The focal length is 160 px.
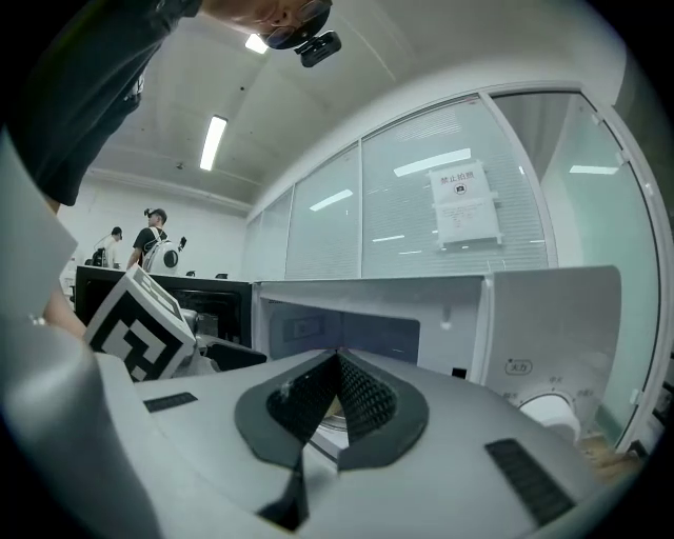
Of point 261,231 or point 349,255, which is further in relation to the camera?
point 261,231

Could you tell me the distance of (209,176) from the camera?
2.652m

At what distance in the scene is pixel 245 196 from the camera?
3.282m

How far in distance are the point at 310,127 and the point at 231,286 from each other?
2.860 metres

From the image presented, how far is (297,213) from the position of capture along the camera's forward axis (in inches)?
71.98

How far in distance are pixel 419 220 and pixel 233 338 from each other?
39.29 inches

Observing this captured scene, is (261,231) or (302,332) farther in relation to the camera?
(261,231)

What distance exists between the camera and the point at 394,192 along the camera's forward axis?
979 mm

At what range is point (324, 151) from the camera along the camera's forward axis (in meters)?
1.604

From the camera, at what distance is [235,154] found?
2448 mm

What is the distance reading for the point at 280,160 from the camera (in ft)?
8.114

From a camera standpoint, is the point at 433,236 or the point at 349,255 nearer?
the point at 433,236

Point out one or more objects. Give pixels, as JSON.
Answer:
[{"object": "dial", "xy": [548, 415]}]

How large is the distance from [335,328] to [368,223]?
0.863 meters

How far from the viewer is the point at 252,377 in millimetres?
62

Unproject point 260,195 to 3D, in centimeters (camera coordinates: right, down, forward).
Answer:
(-160.4, -158.0, 292.4)

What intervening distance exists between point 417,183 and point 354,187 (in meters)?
0.535

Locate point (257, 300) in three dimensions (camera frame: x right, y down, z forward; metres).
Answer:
(-0.153, 0.054, 0.281)
